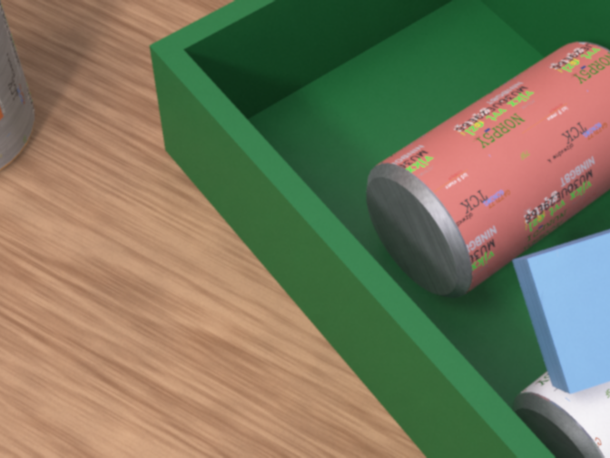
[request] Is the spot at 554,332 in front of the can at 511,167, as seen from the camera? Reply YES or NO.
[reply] YES
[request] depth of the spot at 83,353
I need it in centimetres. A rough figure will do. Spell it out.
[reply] forty-three centimetres
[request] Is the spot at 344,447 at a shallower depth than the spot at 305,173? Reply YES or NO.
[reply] YES
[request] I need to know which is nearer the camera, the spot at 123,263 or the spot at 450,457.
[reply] the spot at 450,457
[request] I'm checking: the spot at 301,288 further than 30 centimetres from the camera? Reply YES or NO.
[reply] YES
